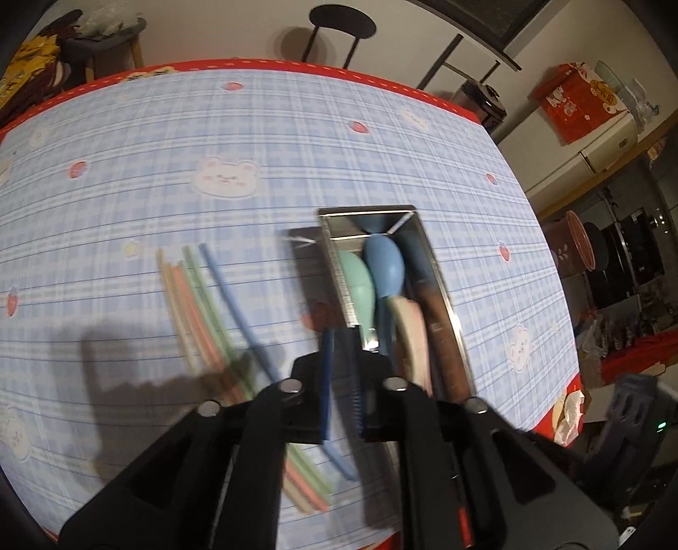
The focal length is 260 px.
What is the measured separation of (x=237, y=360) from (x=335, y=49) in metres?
1.240

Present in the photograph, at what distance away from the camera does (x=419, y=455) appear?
0.159 feet

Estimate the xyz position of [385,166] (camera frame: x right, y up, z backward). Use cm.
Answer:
(5.6, 12.8, -29.6)

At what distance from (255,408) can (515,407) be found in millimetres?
337

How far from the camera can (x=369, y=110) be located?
33.6 cm

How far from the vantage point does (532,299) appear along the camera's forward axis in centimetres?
32.5

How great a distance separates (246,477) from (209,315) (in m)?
0.150

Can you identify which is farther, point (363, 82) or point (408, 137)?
point (363, 82)

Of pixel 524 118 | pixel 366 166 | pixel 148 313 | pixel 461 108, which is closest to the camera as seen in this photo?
pixel 148 313

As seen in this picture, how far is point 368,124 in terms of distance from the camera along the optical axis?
1.048ft

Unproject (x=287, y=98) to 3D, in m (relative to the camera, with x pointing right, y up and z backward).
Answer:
(-0.069, 0.230, -0.286)

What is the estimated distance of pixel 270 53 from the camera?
793mm

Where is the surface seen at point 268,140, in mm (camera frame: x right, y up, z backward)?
(-75, 141, -249)

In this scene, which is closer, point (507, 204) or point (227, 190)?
point (227, 190)

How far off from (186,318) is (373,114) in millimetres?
355

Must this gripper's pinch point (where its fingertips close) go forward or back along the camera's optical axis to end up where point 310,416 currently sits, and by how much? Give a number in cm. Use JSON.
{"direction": "back", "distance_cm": 6.3}

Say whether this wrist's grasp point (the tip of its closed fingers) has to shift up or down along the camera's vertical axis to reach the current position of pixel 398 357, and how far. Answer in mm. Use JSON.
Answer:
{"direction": "down", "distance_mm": 35}

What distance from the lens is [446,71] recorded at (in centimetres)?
102.0

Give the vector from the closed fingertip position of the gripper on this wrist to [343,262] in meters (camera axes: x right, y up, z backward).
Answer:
(0.004, 0.042, -0.081)

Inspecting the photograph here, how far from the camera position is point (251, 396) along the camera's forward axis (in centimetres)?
16.2

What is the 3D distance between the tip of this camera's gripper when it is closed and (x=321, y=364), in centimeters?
4.2

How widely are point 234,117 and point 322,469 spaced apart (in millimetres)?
358

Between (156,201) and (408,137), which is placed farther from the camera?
(408,137)

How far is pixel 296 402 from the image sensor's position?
0.072 meters

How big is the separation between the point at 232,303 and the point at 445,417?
6.34 inches

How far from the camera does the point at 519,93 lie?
1.138 m

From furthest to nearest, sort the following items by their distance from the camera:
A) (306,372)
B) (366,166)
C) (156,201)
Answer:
(366,166), (156,201), (306,372)
